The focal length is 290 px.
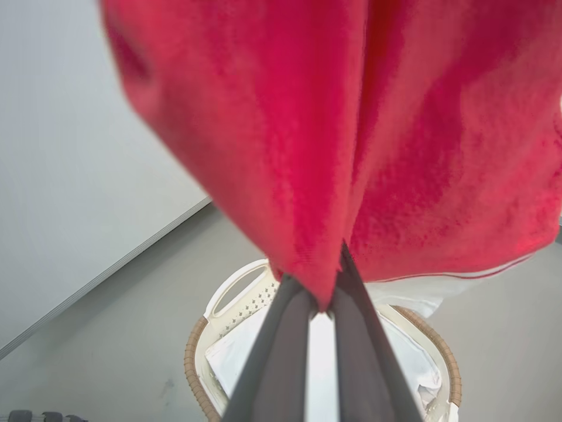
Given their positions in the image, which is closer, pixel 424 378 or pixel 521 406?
pixel 424 378

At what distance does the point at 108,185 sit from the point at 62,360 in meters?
0.33

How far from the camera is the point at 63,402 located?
0.48 metres

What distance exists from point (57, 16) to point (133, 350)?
0.51 metres

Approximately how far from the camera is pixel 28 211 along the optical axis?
1.411ft

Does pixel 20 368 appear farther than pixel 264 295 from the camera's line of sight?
Yes

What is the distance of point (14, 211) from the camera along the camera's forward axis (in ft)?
1.37

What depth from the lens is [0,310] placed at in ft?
1.49

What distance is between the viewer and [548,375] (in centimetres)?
38.3

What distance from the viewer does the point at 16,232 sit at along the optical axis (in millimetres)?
430

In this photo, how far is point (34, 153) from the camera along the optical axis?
40.7cm

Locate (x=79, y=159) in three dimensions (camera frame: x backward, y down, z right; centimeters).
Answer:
(-44.9, -7.6, -29.8)

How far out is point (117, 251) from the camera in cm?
56.1

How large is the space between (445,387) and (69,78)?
23.47 inches

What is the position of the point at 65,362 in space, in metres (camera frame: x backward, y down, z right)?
(-0.532, 0.269, -0.381)

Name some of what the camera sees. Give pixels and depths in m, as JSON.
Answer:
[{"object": "basket", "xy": [192, 351], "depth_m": 0.373}]

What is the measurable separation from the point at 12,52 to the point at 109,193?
8.74 inches
